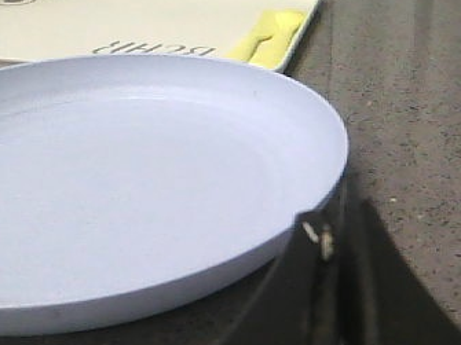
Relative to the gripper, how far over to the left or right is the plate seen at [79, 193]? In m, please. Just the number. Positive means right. -0.120
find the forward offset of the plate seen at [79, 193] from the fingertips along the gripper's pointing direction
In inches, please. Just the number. 7.2
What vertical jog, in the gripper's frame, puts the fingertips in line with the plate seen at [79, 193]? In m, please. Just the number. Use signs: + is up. -0.094
